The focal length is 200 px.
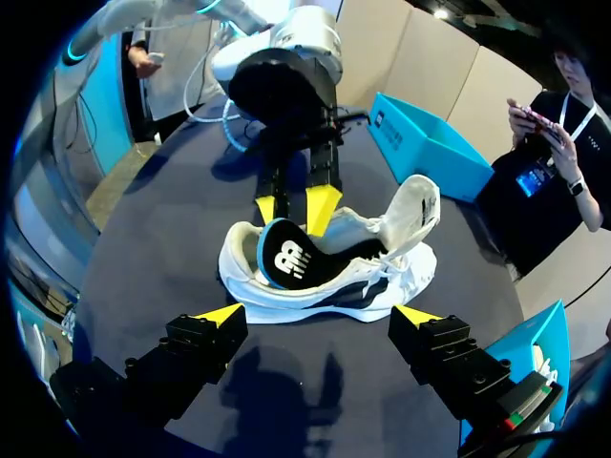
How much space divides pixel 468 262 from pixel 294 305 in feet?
1.275

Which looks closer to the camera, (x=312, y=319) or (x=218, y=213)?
(x=312, y=319)

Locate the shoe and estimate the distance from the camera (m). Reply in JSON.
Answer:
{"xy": [334, 281], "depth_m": 0.163}

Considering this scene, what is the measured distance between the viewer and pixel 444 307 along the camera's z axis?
27.4 centimetres

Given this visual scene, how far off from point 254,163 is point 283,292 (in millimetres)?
321

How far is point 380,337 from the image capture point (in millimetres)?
233

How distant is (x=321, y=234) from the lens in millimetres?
159

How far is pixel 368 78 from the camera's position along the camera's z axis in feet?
4.714

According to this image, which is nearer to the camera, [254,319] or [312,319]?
[254,319]

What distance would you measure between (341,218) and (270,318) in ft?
0.457

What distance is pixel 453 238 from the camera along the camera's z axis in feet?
1.262

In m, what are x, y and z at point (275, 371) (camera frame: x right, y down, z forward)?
(-0.049, 0.156, 0.187)

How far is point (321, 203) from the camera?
154 millimetres

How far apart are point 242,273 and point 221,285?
112mm

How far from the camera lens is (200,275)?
234 mm

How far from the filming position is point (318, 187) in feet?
0.512

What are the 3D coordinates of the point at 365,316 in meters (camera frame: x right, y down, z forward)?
(0.058, 0.103, 0.233)

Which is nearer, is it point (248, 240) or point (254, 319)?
point (248, 240)
